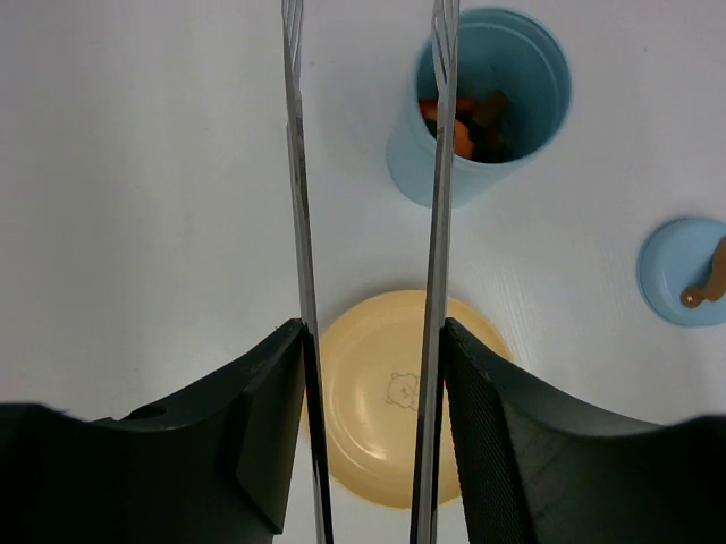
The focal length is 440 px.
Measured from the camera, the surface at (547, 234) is 435 millimeters away.
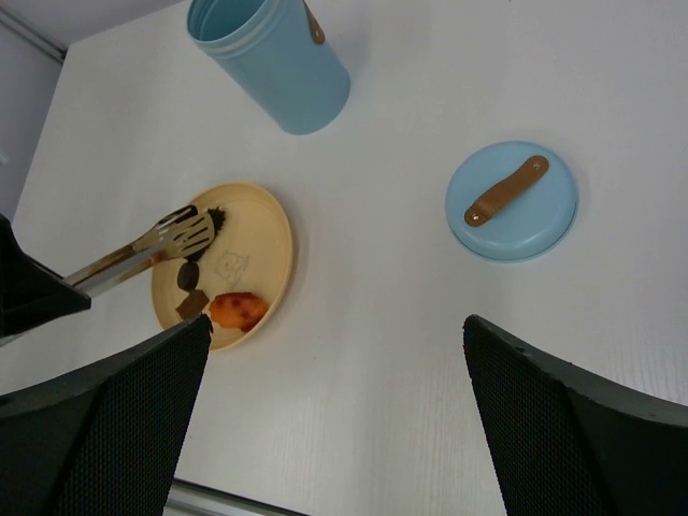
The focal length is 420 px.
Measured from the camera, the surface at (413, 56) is 468 millimeters away.
